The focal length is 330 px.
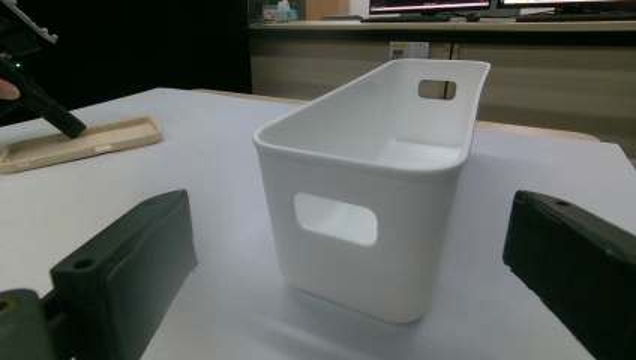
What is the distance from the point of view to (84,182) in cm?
33.4

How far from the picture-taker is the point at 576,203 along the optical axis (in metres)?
0.27

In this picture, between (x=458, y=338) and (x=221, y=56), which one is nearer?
(x=458, y=338)

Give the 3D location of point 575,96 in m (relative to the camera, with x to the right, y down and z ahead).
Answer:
(1.000, -0.319, 1.253)

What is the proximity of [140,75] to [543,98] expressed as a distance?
1766 mm

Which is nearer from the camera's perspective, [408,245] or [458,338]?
[408,245]

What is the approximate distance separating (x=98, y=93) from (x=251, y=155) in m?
1.36

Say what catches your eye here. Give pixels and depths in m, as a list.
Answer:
- bin (360, 225): 0.255 m

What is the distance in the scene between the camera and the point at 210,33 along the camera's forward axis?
4.784ft

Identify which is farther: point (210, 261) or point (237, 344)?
point (210, 261)

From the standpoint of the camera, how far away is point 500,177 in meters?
0.32

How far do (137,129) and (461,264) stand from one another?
45.8cm

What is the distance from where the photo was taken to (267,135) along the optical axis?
167 millimetres

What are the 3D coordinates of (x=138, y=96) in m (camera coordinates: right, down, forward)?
(-0.357, -0.165, 0.648)

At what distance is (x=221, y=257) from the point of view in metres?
0.23

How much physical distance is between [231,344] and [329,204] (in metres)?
0.14

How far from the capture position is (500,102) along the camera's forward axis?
54.49 inches

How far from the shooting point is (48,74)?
3.955 feet
